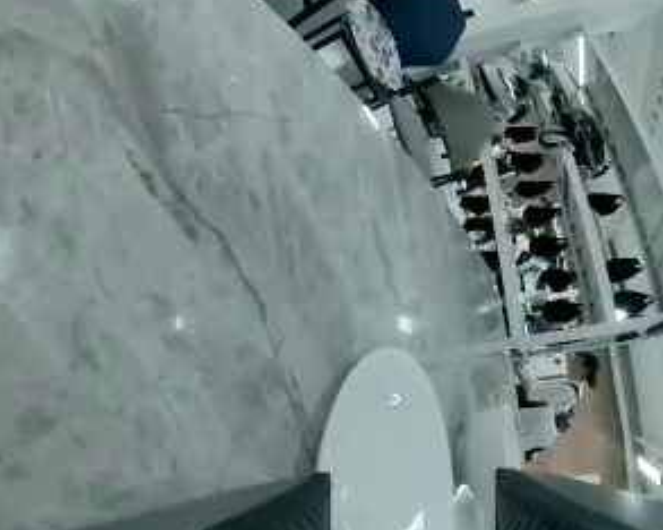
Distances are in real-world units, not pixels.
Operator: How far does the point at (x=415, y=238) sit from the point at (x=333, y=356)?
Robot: approx. 176 millimetres
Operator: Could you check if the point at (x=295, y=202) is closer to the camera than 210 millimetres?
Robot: yes
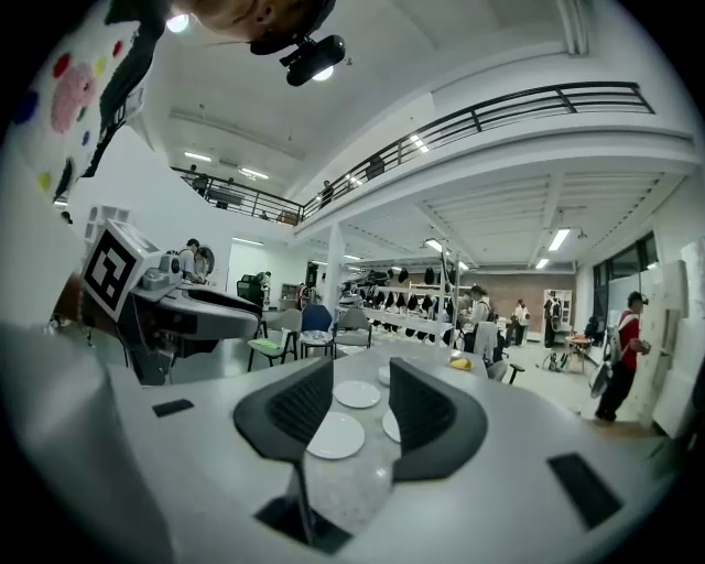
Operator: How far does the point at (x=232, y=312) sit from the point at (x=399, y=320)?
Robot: approx. 2172 millimetres
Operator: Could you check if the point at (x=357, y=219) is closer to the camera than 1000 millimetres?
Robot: no
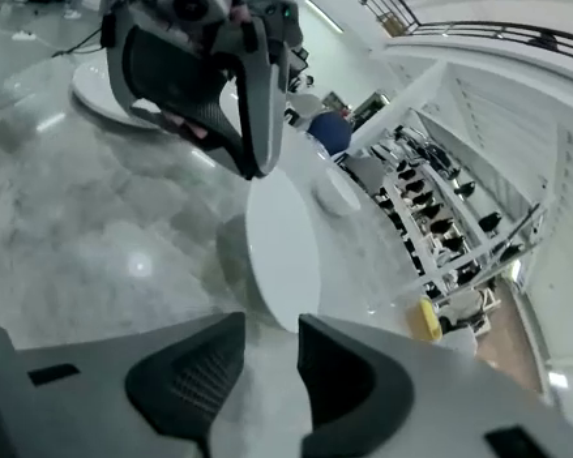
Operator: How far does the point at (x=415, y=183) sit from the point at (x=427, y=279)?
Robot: approx. 1524 millimetres
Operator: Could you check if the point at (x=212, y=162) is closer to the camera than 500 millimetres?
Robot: yes
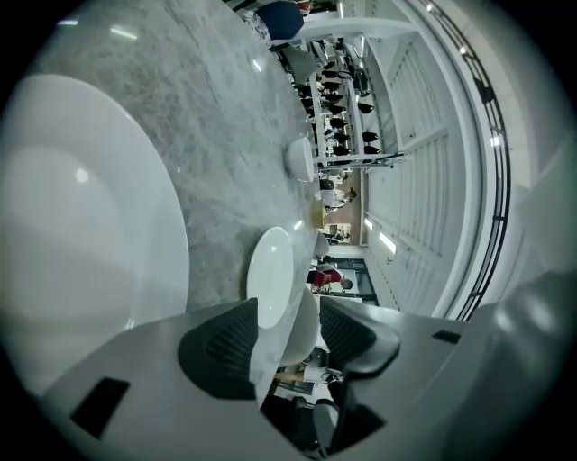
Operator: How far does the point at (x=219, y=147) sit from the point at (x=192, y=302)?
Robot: approx. 135 millimetres
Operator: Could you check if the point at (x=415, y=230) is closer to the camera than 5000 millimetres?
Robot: yes
